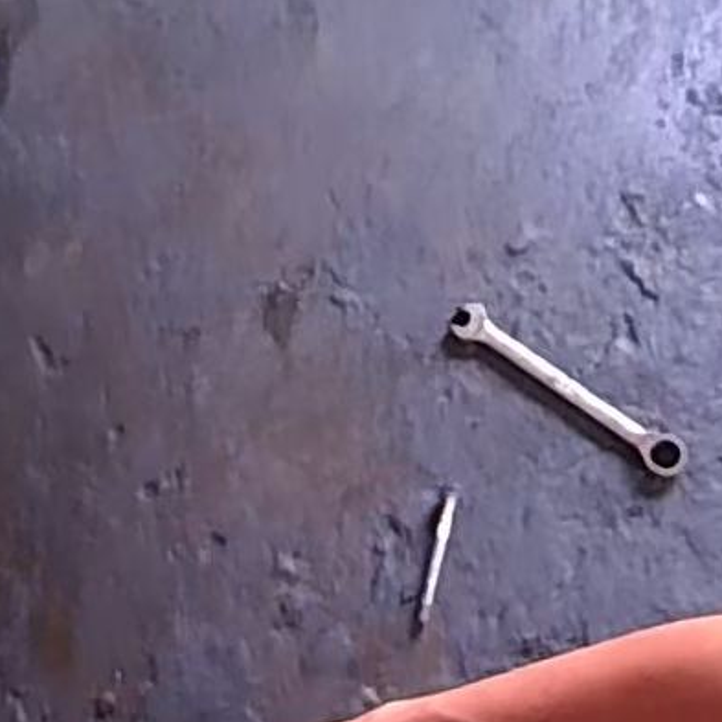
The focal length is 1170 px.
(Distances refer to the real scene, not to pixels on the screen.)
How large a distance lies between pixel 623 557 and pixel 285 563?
20.9cm

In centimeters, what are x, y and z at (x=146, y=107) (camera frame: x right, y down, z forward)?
(-14.7, -17.1, 84.4)

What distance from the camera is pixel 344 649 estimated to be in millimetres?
696

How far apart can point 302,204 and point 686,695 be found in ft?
1.542

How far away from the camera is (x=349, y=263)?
0.794 meters

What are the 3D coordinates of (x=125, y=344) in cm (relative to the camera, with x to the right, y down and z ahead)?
(-15.2, -0.8, 78.1)

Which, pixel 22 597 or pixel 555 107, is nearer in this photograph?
pixel 22 597

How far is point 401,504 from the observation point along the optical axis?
0.729 metres

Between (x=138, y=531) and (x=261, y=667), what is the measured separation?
0.117 m

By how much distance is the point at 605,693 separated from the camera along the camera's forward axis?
46.1cm

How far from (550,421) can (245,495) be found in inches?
7.82

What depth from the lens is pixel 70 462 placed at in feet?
2.481

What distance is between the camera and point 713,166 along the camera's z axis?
0.805 m

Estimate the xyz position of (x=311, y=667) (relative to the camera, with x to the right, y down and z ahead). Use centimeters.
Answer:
(-3.0, 18.5, 69.4)

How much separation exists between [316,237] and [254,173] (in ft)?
0.212

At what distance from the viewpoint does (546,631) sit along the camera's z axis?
0.689 metres

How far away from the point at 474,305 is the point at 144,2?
33.1cm

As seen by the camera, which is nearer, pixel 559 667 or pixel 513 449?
pixel 559 667

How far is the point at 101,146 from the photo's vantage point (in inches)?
32.72

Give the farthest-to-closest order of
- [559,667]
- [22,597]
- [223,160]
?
1. [223,160]
2. [22,597]
3. [559,667]

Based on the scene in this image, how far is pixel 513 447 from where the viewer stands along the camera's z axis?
2.422 ft

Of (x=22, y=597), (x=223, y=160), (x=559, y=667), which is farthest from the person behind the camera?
(x=223, y=160)

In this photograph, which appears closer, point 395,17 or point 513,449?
point 513,449
